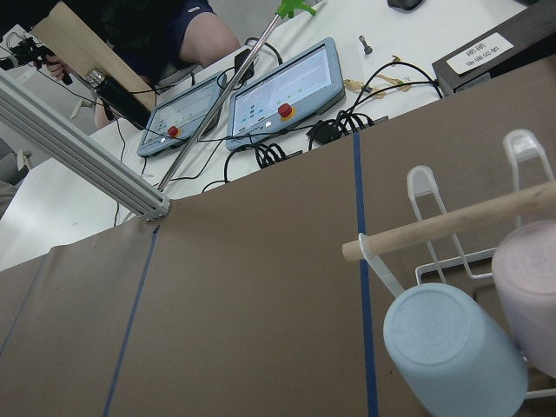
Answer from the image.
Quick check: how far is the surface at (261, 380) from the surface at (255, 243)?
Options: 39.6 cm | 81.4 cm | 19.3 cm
19.3 cm
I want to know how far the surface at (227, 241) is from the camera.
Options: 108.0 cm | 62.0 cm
62.0 cm
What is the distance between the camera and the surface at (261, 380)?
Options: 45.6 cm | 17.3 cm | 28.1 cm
45.6 cm
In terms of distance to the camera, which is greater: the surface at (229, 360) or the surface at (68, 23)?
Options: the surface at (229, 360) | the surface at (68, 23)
the surface at (68, 23)
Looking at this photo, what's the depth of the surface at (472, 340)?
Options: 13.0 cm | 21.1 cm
21.1 cm
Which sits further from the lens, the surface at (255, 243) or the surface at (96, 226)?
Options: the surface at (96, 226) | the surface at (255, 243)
the surface at (96, 226)
